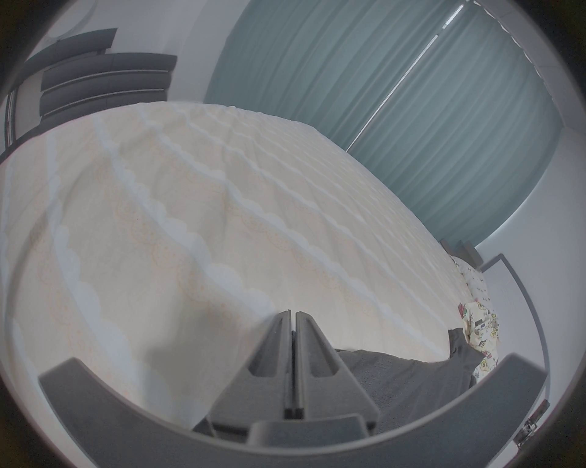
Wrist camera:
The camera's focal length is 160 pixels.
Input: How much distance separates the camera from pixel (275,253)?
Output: 5.5 in.
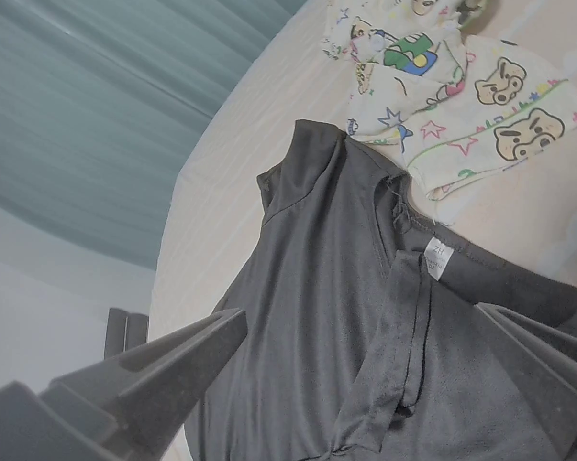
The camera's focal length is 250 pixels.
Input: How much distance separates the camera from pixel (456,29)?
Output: 5.8 in.
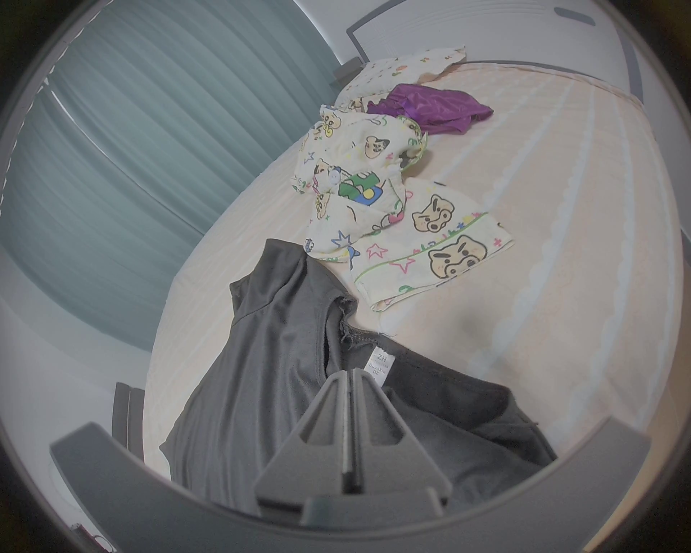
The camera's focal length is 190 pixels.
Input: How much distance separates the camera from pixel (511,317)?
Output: 4.2 in.
